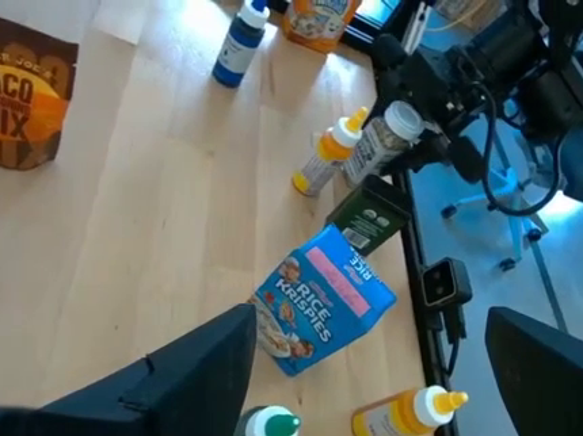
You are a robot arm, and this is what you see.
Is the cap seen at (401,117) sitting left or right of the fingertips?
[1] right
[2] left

[1]

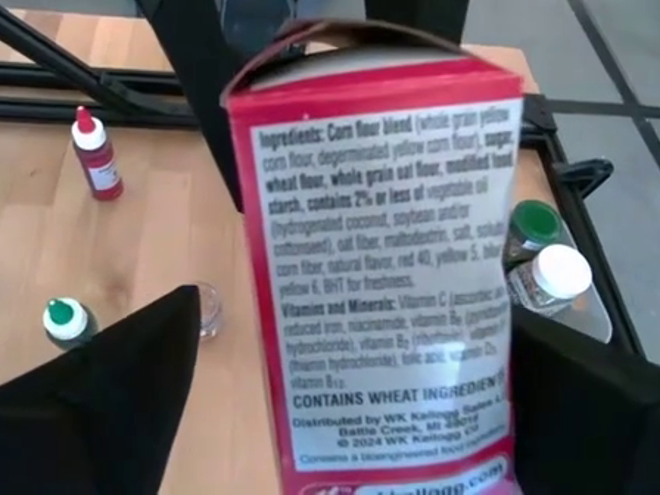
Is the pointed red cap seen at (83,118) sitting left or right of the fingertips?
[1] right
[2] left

[2]

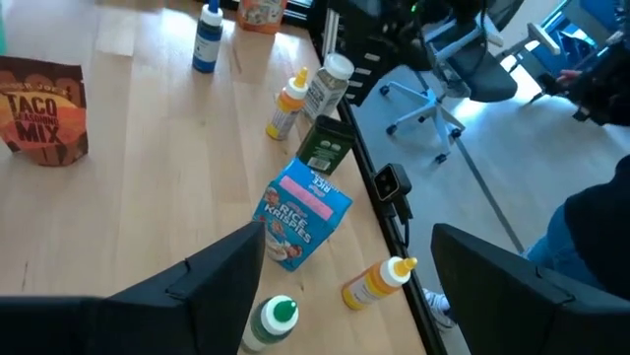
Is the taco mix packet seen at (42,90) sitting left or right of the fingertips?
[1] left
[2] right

[1]

